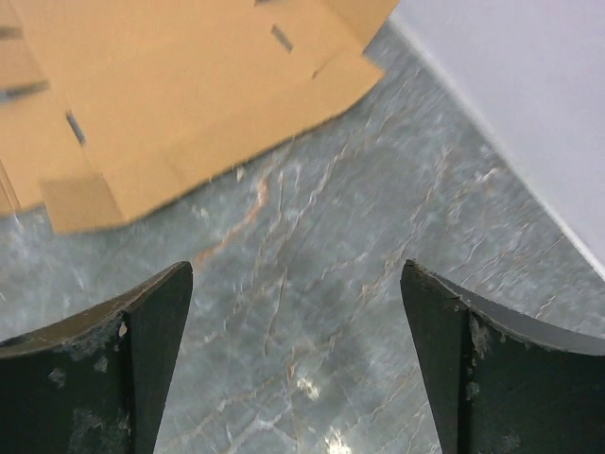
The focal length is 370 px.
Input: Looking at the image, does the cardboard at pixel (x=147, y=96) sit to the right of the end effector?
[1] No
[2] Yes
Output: [1]
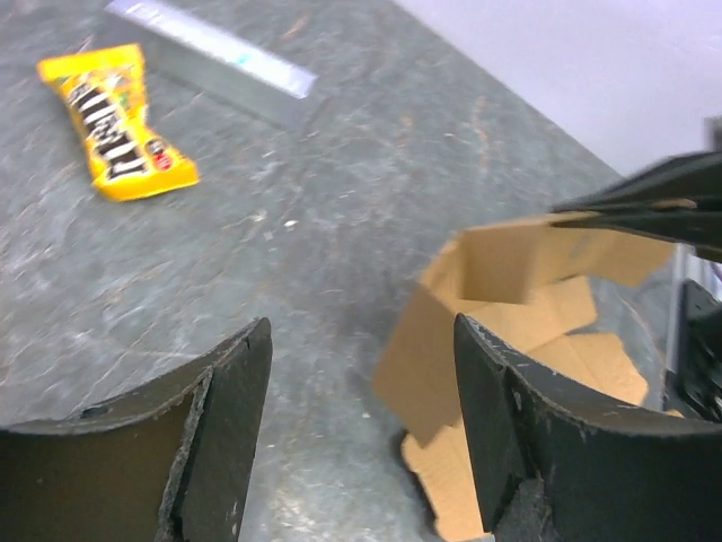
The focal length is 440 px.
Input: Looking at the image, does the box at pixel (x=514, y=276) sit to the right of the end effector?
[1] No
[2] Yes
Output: [2]
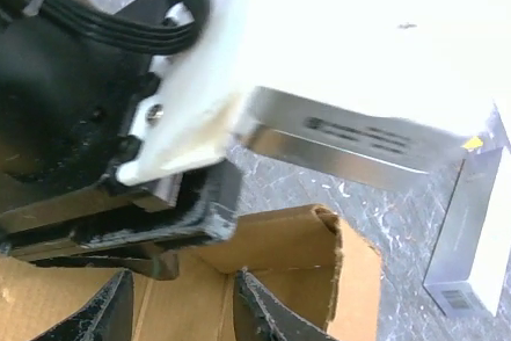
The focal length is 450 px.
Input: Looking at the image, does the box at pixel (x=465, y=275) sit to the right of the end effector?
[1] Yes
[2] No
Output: [1]
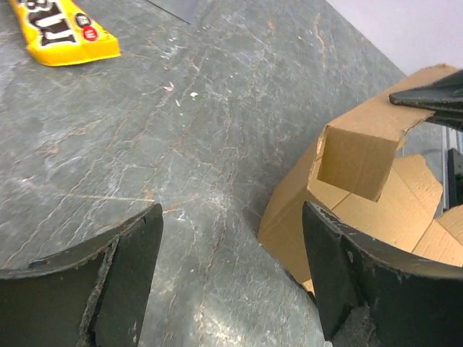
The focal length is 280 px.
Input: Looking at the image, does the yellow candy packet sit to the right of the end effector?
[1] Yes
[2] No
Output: [2]
